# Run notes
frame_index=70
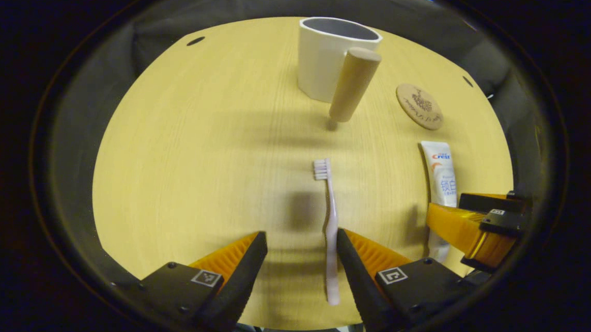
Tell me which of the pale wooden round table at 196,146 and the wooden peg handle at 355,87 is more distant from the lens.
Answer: The pale wooden round table is the more distant one.
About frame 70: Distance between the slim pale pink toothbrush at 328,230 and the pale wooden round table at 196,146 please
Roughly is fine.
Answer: 163 millimeters
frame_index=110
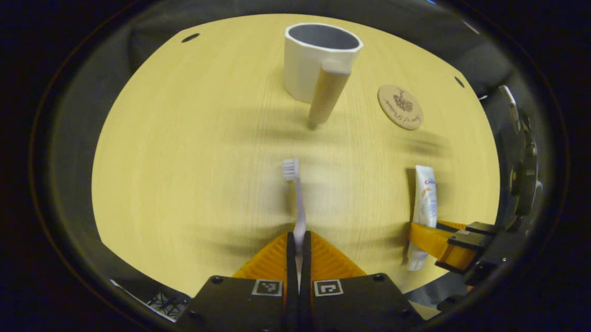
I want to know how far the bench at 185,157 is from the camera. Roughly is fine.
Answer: Depth: 164 millimeters.
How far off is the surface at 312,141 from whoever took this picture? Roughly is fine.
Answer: The depth is 180 millimeters.
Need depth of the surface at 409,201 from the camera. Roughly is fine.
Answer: 171 millimeters.
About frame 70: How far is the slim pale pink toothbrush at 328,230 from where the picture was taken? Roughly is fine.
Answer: Approximately 133 millimeters.
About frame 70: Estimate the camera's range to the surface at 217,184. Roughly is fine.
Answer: Depth: 143 millimeters.
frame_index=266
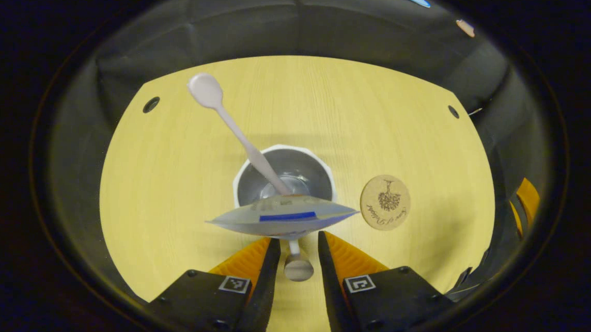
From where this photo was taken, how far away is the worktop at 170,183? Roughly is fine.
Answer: Its depth is about 214 millimeters.
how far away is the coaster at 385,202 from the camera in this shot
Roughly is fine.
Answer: About 214 millimeters.
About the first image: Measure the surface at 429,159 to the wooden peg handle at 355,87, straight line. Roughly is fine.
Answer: Straight line: 129 millimeters.
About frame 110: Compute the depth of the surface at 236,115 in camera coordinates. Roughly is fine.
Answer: It's roughly 179 millimeters from the lens.
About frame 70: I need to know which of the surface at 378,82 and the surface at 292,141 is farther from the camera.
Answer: It's the surface at 378,82.
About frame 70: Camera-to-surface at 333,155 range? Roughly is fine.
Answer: Looks like 153 millimeters.
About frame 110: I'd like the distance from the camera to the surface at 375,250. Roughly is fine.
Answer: About 157 millimeters.
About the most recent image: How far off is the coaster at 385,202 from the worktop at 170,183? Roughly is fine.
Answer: Straight line: 342 millimeters.
